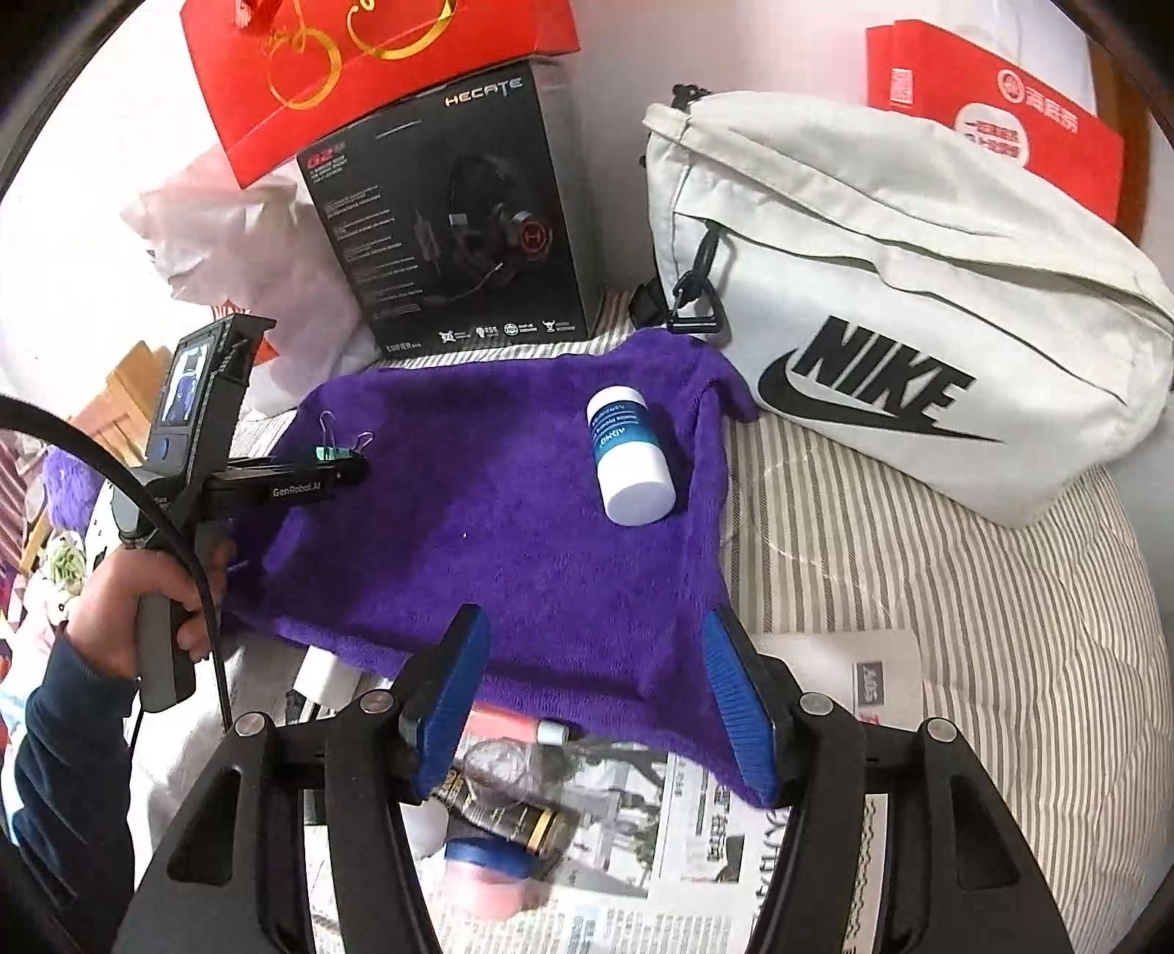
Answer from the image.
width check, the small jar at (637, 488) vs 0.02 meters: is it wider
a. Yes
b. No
a.

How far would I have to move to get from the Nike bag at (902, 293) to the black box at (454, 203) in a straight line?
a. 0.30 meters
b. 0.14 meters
a.

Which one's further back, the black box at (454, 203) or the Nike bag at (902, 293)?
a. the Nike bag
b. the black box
b.

